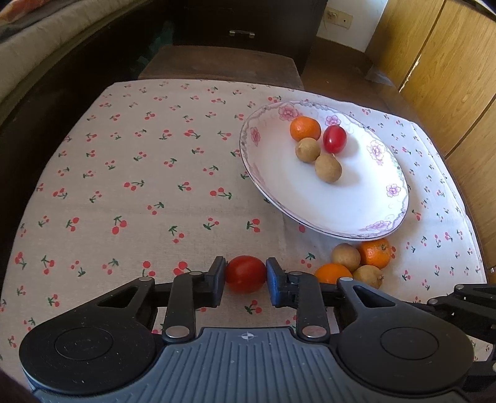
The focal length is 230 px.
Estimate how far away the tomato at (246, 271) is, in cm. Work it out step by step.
Physical size ≈ 2.4 cm
Edges: (246, 255), (246, 293)
Apparent size = 293 - 255 = 38 px
Depth = focal length * physical size / apparent size = 230 * 2.4 / 38 = 14.5 cm
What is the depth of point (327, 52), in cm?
101.0
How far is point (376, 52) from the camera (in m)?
0.889
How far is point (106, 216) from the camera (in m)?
0.172
